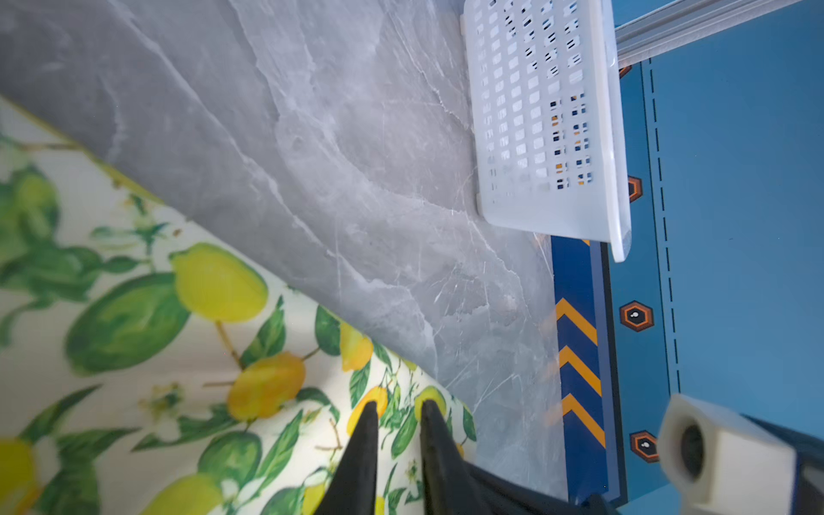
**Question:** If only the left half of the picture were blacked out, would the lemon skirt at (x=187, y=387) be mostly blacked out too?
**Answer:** Yes.

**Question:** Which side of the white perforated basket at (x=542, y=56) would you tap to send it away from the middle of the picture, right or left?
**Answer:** Left.

